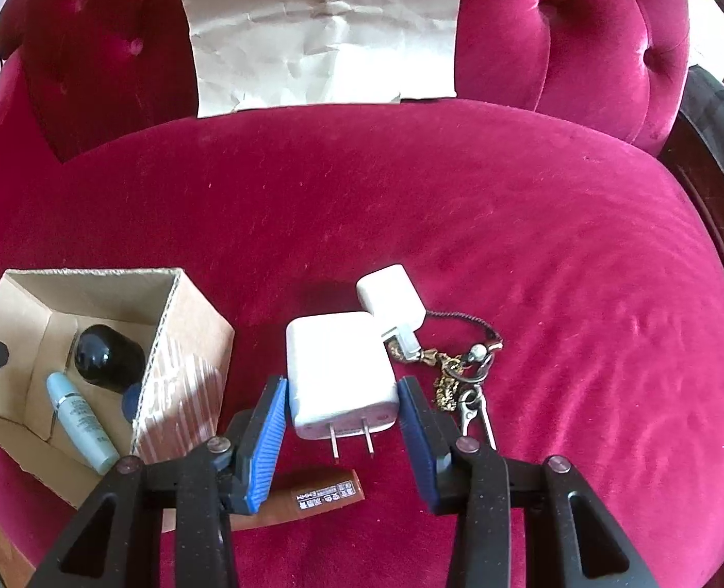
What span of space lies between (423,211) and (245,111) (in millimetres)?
249

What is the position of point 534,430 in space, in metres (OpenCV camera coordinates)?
(0.097, 0.075, 0.146)

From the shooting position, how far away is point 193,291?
0.126 meters

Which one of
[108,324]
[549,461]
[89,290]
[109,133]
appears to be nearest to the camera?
[549,461]

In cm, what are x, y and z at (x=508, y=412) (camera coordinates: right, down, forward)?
(8.1, 6.4, 15.2)

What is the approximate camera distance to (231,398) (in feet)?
0.522

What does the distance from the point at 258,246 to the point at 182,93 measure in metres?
0.300

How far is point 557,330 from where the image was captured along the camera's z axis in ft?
0.561

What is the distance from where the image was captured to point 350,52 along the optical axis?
0.273m

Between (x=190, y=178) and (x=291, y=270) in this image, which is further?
(x=190, y=178)

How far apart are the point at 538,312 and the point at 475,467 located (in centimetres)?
14.1

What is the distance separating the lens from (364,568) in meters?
0.115

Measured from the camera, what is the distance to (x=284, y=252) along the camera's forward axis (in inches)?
7.99

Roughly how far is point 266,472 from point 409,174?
22.1 centimetres

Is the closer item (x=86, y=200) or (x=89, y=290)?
(x=89, y=290)

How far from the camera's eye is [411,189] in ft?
0.738

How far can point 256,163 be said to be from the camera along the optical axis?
25.0cm

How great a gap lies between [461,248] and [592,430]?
0.147 meters

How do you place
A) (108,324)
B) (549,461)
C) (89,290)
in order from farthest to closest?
1. (108,324)
2. (89,290)
3. (549,461)

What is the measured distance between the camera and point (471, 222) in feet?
0.686

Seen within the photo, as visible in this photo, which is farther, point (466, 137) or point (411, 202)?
point (466, 137)

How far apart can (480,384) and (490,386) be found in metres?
0.011

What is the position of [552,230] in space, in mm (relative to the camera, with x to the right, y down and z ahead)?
(144, -48, 204)
